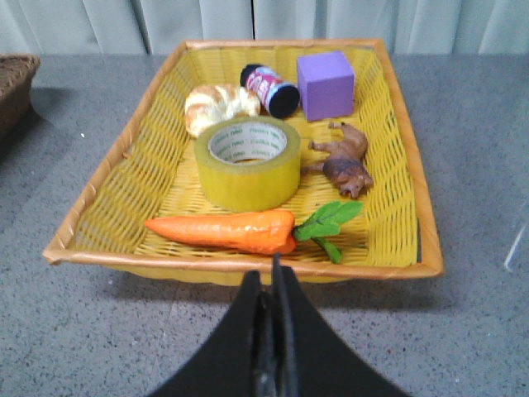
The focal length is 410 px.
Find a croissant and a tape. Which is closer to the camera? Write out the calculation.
Croissant: at (212, 105), depth ≈ 48.9 cm
Tape: at (258, 175), depth ≈ 38.0 cm
Compare the depths: 38.0 < 48.9
Closer: tape
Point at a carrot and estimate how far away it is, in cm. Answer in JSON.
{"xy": [263, 231], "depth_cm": 33.9}
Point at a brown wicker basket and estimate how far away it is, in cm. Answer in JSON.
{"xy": [19, 68], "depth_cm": 57.3}
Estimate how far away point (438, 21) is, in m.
0.65
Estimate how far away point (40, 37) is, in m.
0.73
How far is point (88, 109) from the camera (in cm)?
59.6
